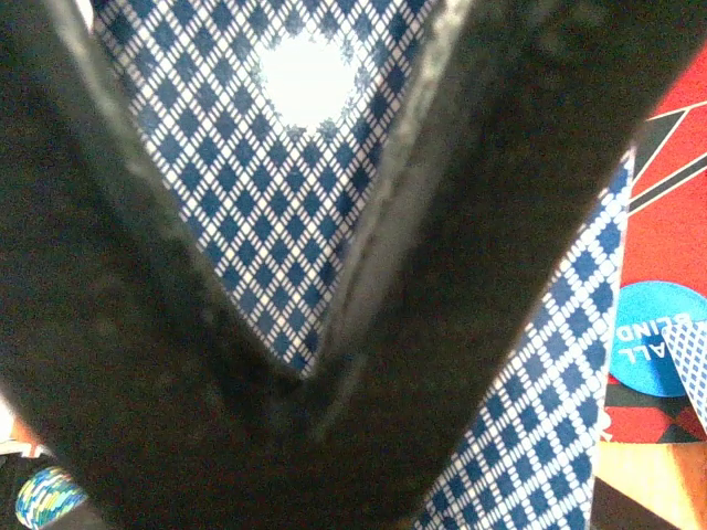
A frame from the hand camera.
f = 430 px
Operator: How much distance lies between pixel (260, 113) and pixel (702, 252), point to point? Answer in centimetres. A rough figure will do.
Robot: Around 21 centimetres.
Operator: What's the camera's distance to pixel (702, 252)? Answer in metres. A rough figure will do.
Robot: It's 0.18 metres away.
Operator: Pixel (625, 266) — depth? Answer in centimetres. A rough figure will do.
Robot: 20 centimetres, roughly.
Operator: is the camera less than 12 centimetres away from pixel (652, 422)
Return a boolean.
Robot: false
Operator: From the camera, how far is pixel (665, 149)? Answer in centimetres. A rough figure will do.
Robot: Depth: 20 centimetres.
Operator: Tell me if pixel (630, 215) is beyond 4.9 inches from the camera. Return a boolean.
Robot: true
